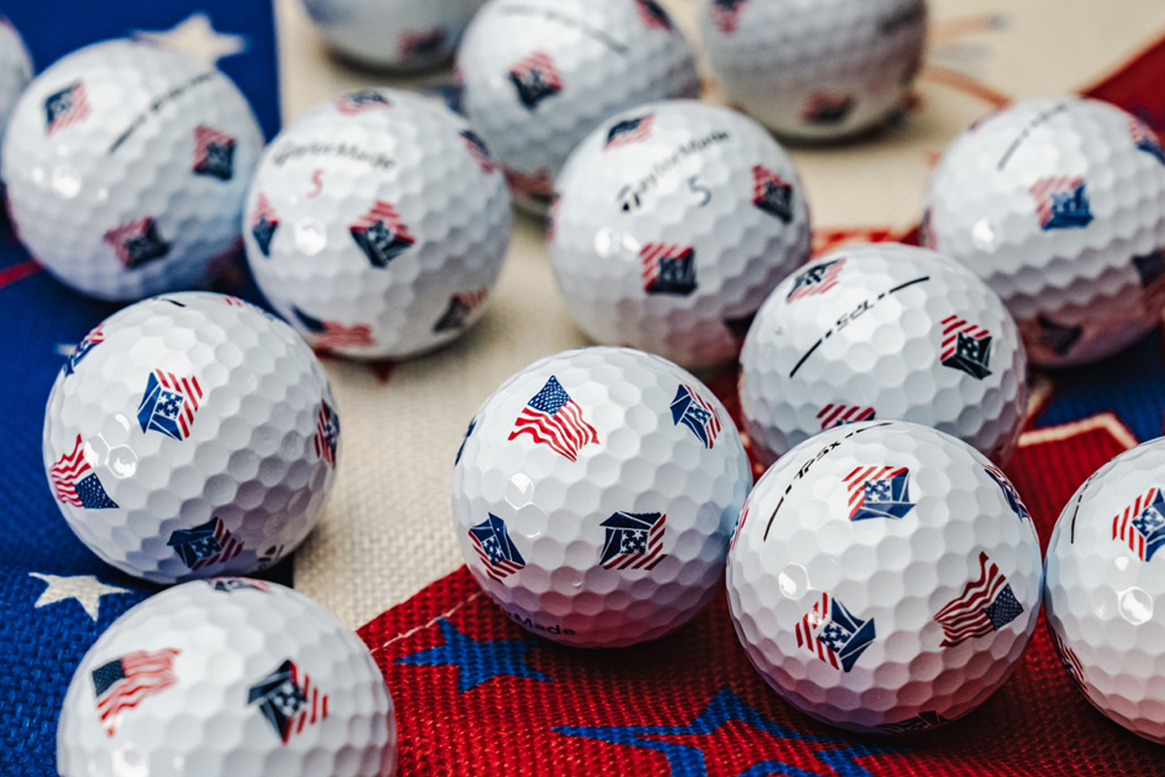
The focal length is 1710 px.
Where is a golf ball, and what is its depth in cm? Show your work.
Position in the image: (883, 577)
Edges: (741, 519), (1030, 635)
Apparent size = √((1030 − 741)² + (635 − 519)²) = 311 px
Real size ≈ 4.3 cm
Distance = focal length × real size / apparent size = 1710 × 4.3 / 311 = 23.6 cm
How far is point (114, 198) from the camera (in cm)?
30.0
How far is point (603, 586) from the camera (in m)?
0.246
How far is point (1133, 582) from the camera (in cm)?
23.0
